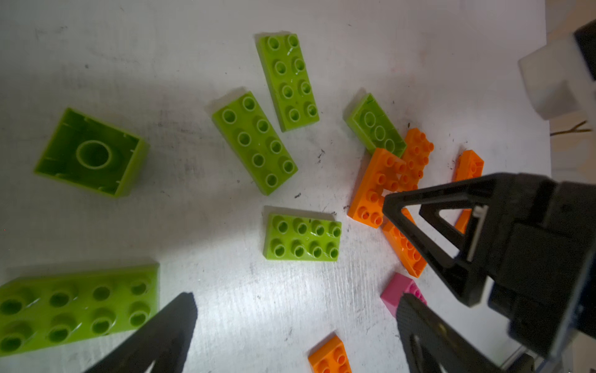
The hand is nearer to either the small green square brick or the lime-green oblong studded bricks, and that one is the lime-green oblong studded bricks.
